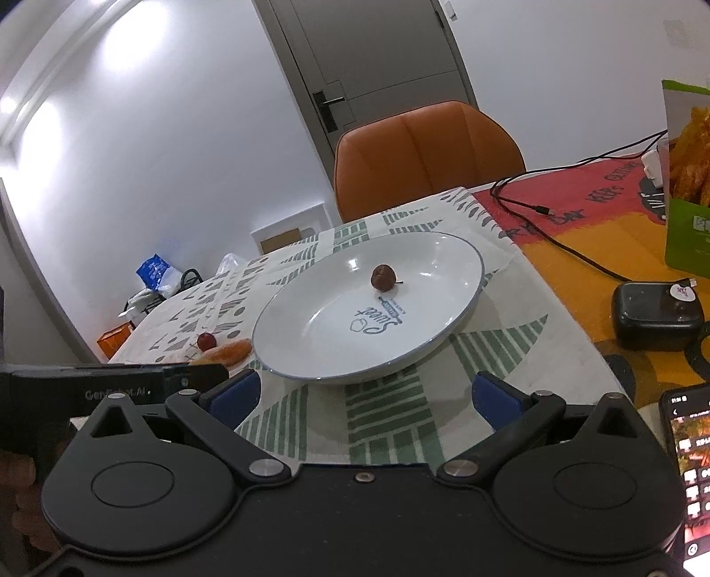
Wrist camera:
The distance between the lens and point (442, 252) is 0.31 m.
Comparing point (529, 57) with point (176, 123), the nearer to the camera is point (529, 57).
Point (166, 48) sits 1.24 m from the camera.
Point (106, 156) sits 1.50 m from the camera.
